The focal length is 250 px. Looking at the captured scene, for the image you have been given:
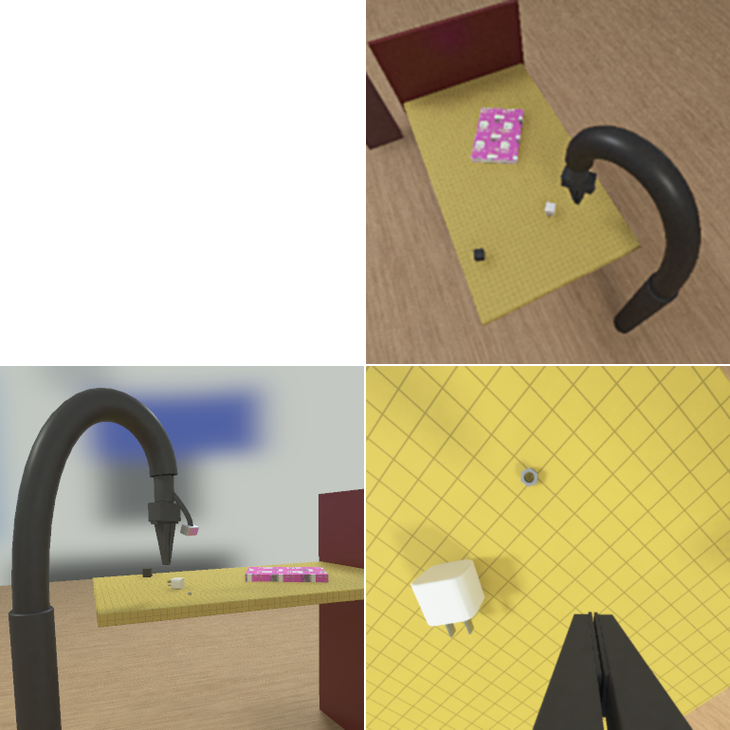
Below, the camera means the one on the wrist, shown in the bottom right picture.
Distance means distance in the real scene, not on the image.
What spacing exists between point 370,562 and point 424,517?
0.053m

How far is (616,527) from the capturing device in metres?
0.161

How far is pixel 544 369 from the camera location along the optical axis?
0.133 meters

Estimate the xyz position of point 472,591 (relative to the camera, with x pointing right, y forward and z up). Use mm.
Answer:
(-47, 159, -27)

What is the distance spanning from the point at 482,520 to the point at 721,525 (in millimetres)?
158

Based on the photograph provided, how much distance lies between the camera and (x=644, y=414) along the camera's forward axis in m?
0.138

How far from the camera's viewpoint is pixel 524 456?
0.488 ft

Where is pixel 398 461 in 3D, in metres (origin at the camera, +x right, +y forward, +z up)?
(-0.089, 0.153, 0.052)

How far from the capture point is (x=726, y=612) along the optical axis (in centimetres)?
18.0

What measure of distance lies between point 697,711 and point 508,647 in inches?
53.27

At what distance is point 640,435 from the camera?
142 millimetres

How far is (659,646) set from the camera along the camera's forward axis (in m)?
0.193

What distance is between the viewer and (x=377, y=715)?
229 millimetres

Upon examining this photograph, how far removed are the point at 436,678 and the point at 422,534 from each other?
0.410ft

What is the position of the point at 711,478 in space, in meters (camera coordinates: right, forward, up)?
(0.102, 0.148, 0.043)

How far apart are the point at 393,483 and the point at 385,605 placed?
0.090 m

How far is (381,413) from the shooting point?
0.475ft
